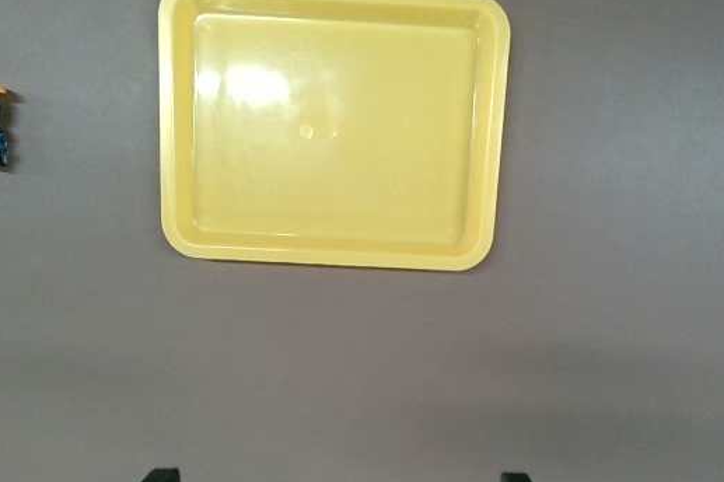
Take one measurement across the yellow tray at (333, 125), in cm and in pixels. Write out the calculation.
Physical span ≈ 33.6 cm
Edges: (160, 115), (501, 133)
Apparent span = √((501 - 160)² + (133 - 115)²) = 341 px
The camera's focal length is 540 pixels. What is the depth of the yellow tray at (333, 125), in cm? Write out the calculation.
Distance from the camera = focal length × physical span / apparent span = 540 × 33.6 / 341 = 53.2 cm
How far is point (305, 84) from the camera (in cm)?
54.4
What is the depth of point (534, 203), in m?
0.57
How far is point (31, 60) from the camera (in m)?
0.54
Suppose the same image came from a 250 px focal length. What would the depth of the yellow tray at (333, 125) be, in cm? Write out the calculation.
Distance from the camera = focal length × physical span / apparent span = 250 × 33.6 / 341 = 24.6 cm
